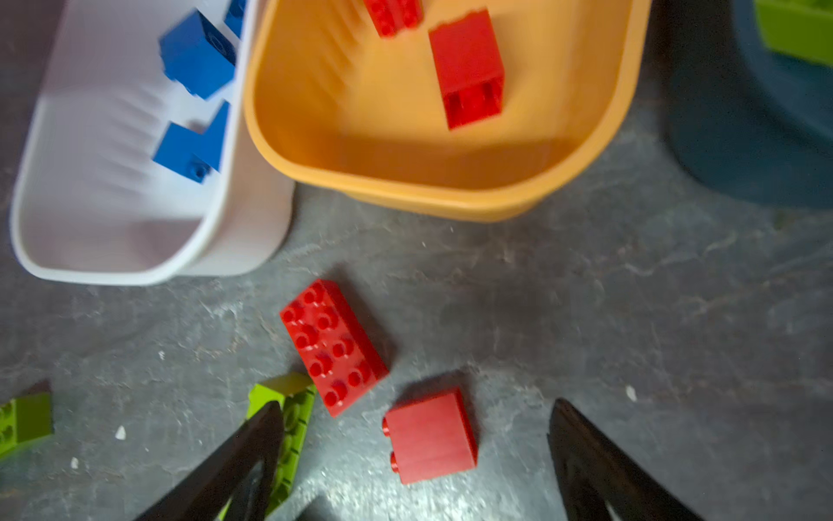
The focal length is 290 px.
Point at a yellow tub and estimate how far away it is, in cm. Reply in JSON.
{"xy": [345, 116], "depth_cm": 19.7}
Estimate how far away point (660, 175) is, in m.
0.147
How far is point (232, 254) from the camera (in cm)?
16.1
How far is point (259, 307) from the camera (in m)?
0.198
